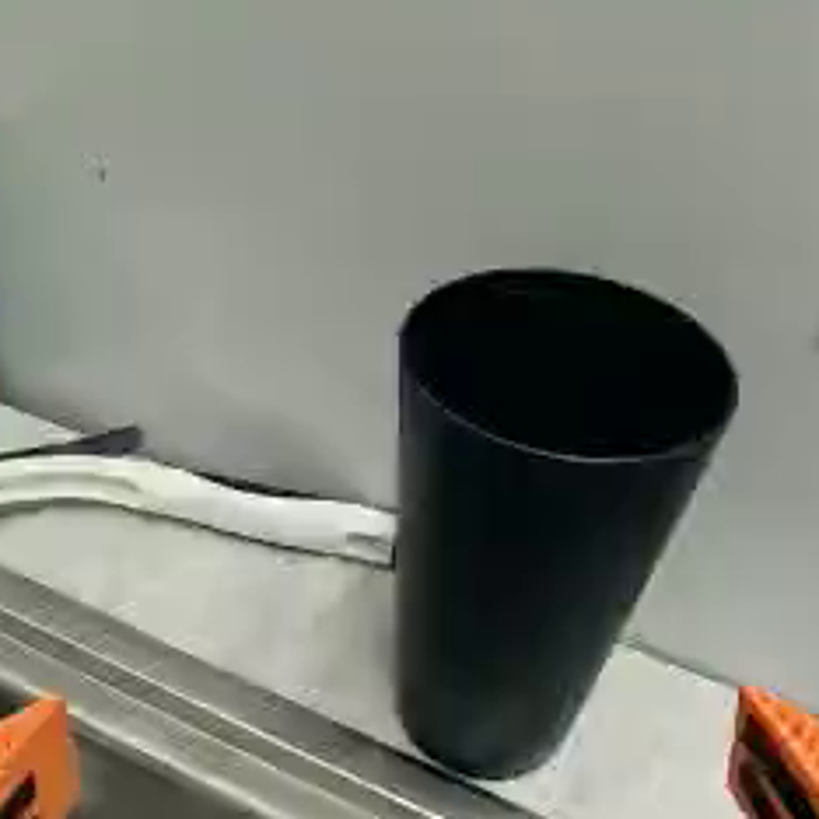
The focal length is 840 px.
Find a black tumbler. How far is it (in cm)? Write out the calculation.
Location: (565, 404)
Edges: (562, 738), (570, 276)
Size in pixels = √((570 - 562)² + (738 - 276)²) = 462 px
True size ≈ 15.9 cm
Depth = focal length · true size / size in pixels = 840 · 15.9 / 462 = 28.9 cm
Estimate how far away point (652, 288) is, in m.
0.264
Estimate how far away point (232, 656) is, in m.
0.352
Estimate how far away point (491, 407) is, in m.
0.272
